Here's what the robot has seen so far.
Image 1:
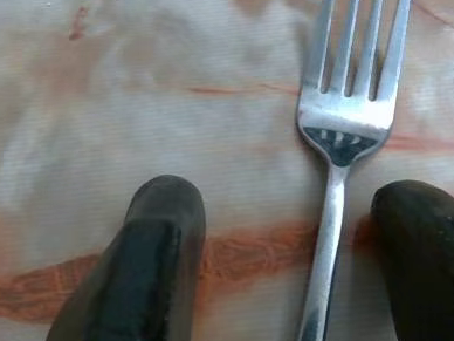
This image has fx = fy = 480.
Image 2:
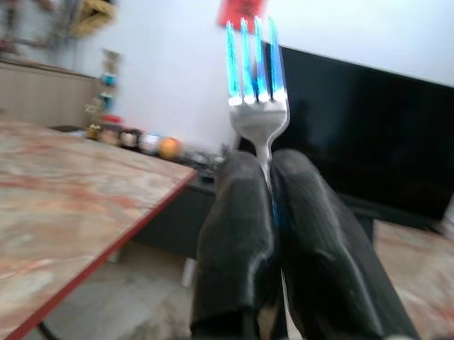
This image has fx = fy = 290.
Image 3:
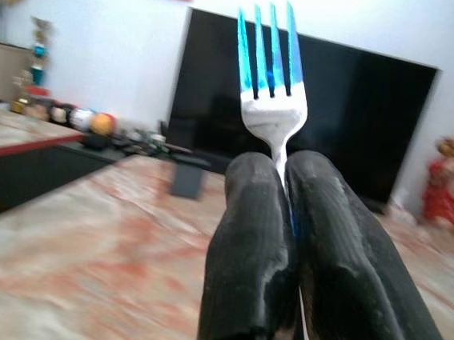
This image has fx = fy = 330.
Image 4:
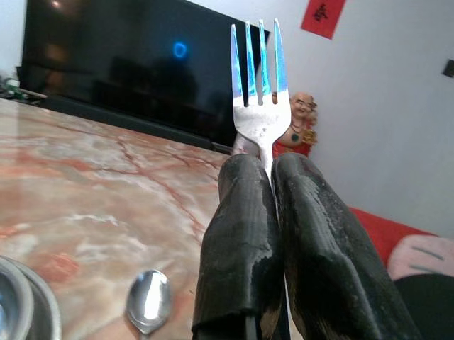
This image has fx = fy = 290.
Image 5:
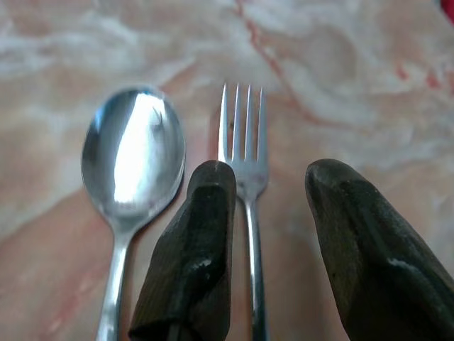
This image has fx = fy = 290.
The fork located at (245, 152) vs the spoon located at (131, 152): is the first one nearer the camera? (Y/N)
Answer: N
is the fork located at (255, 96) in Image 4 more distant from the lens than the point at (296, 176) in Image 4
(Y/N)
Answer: Y
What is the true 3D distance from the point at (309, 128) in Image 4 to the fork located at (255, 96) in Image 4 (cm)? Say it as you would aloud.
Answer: one hundred fifty-one centimetres
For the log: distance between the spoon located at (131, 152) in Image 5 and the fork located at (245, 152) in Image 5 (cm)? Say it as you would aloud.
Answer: five centimetres
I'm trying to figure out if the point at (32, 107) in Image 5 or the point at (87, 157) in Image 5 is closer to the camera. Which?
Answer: the point at (87, 157) in Image 5
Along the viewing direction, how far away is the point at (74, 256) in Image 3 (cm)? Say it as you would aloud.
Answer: thirty-eight centimetres
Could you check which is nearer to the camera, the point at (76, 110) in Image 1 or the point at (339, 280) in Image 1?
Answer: the point at (339, 280) in Image 1
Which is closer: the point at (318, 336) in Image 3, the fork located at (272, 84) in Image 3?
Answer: the point at (318, 336) in Image 3
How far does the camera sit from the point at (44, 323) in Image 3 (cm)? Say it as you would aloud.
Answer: twenty-eight centimetres
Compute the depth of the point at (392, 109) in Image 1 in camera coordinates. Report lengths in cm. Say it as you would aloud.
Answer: twelve centimetres
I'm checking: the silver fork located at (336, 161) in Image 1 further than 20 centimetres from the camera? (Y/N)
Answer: N
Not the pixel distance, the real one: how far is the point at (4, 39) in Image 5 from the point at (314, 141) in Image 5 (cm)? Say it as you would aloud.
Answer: eighteen centimetres
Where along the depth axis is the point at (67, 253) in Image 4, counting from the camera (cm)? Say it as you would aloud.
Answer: thirty-one centimetres
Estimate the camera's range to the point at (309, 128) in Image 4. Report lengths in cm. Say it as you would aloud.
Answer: one hundred fifty-six centimetres
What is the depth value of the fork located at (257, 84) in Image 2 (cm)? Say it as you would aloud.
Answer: twelve centimetres
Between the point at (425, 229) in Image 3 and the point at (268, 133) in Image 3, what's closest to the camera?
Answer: the point at (268, 133) in Image 3
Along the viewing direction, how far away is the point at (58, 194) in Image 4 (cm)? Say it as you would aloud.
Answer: forty-two centimetres
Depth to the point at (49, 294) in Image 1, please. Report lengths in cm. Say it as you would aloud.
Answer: ten centimetres
